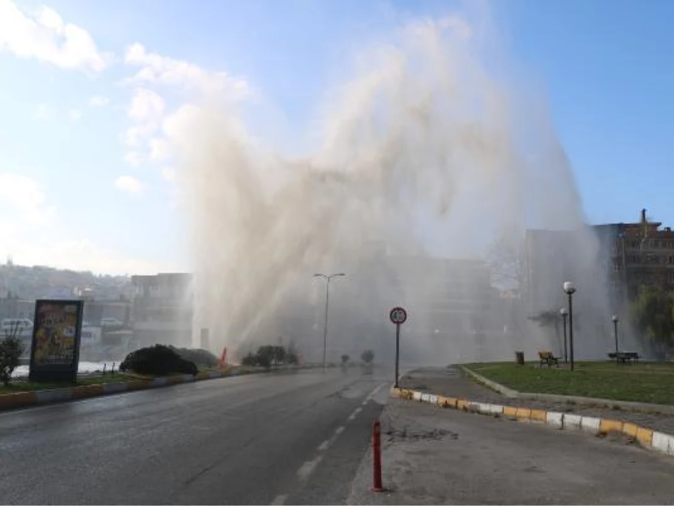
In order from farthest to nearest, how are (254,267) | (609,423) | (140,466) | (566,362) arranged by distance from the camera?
(254,267) → (566,362) → (609,423) → (140,466)

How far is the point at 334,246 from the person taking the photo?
72.5m

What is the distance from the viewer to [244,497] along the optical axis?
622 centimetres

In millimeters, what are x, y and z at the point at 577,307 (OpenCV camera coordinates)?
(29573, 6729, 74379)

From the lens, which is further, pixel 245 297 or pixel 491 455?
pixel 245 297

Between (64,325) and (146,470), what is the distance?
45.7 feet

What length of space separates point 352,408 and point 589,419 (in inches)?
267

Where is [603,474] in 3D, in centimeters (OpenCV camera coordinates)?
(337, 279, 764)

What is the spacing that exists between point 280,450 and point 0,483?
12.8 feet

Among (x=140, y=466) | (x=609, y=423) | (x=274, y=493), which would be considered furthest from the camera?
(x=609, y=423)

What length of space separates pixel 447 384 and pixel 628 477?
18113mm

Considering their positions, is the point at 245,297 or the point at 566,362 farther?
the point at 245,297

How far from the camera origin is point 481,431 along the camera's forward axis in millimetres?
11952

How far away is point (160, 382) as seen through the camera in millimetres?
24875

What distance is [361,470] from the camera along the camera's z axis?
25.9 feet

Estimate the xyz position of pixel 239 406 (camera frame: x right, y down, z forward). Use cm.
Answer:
(-258, 403, 1608)

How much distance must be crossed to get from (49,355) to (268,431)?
11.7 metres

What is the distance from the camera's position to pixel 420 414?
15.3 meters

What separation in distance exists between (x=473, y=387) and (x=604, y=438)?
12.9 meters

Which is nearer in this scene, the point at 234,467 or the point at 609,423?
the point at 234,467

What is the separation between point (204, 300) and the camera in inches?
2764

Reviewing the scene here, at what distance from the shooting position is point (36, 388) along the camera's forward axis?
1774 cm

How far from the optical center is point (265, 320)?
2794 inches
